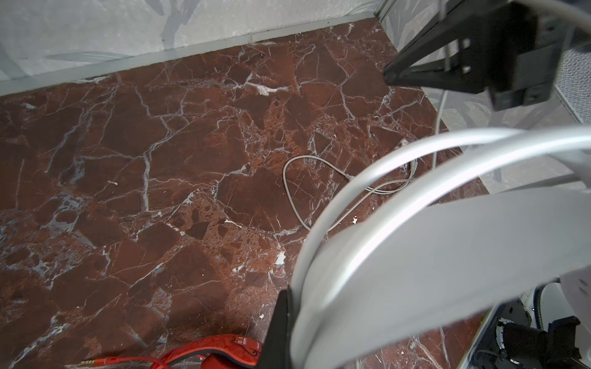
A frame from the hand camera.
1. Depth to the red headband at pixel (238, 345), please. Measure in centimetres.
Maybe 24 centimetres.
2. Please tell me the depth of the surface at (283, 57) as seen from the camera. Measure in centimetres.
It's about 44 centimetres away.
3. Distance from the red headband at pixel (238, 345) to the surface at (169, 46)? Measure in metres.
That's roughly 0.46 metres.
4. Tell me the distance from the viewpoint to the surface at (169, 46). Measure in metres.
Approximately 0.38 metres.
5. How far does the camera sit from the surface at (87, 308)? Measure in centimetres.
It's about 24 centimetres away.
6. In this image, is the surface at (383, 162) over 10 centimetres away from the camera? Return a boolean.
false
